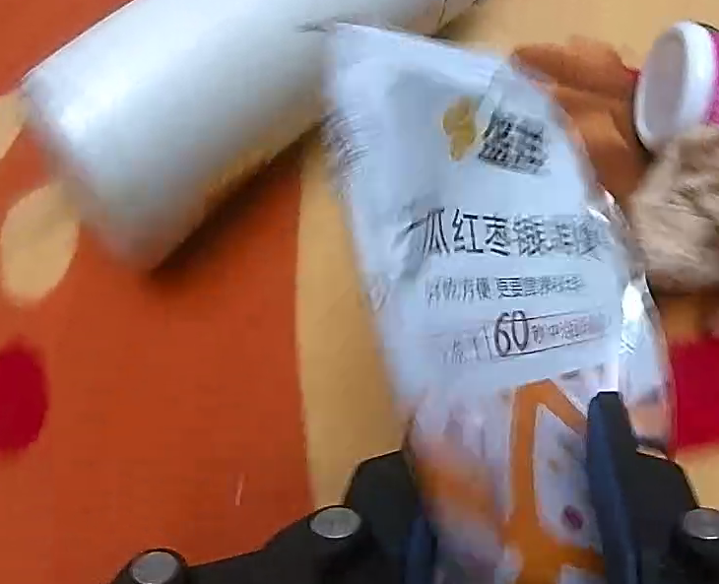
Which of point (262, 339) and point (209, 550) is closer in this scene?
point (209, 550)

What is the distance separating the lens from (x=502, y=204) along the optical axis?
4.30 inches

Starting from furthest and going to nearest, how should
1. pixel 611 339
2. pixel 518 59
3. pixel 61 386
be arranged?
1. pixel 518 59
2. pixel 61 386
3. pixel 611 339

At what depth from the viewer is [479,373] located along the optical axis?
97mm

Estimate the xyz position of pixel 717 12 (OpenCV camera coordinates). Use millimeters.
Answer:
(171, -142, 241)

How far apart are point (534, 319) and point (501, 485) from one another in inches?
1.19

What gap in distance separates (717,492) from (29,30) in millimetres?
320

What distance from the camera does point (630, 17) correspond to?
23.2 cm

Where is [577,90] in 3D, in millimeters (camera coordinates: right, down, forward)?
(80, -77, 209)

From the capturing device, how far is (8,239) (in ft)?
0.59

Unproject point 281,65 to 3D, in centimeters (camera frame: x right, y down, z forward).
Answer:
(-2.3, -5.8, 15.1)

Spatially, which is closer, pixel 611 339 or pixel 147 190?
pixel 611 339

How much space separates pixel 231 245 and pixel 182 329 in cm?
2.9

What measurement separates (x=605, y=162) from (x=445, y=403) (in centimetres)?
13.6

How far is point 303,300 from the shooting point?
0.17m

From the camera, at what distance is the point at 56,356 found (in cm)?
16.4

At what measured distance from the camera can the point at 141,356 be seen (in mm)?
164

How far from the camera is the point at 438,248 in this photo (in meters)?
0.10

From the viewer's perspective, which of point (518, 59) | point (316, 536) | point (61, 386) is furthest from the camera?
point (518, 59)

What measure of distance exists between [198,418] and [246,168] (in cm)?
6.7

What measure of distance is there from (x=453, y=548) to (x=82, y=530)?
0.356 feet

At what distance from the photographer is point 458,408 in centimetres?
9.4

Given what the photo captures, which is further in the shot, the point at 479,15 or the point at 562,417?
the point at 479,15
